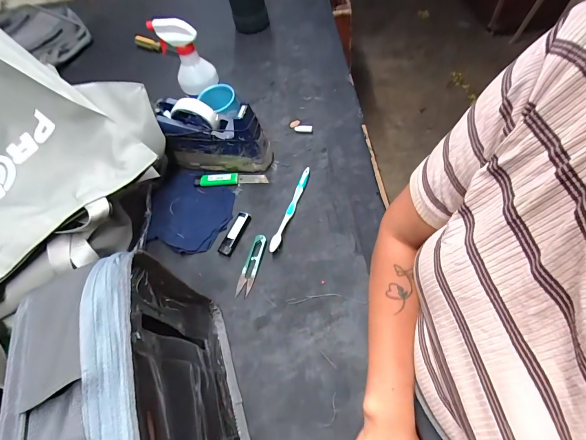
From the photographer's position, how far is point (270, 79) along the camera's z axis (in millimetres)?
733

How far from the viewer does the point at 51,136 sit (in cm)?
48.6

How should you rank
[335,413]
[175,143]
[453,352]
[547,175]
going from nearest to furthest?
[547,175] < [453,352] < [335,413] < [175,143]

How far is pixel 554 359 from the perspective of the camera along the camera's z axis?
6.99 inches

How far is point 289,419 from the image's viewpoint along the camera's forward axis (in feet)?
1.26

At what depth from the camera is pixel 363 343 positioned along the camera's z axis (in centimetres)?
41.4

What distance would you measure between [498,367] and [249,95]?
0.67 meters

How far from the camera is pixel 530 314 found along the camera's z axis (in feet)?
0.61

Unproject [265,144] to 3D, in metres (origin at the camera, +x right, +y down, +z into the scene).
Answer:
(-0.049, -0.140, 0.583)

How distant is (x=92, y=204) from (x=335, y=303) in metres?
0.35

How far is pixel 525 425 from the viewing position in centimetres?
18.6

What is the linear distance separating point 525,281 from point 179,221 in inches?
19.74

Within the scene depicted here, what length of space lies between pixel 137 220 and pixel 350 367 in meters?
0.42

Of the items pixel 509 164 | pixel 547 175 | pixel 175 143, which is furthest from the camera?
pixel 175 143

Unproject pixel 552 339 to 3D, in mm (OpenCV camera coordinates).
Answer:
(155, 71, 179)

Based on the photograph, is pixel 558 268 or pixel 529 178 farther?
pixel 529 178

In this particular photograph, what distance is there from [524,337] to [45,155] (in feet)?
2.02

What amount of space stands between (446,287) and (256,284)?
30.2cm

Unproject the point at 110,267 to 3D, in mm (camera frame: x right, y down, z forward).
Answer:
(-158, 41, 281)

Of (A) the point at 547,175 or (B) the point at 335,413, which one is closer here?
(A) the point at 547,175

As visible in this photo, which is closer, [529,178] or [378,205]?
[529,178]

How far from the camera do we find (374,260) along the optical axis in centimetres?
37.9

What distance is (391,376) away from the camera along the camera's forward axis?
1.066 feet
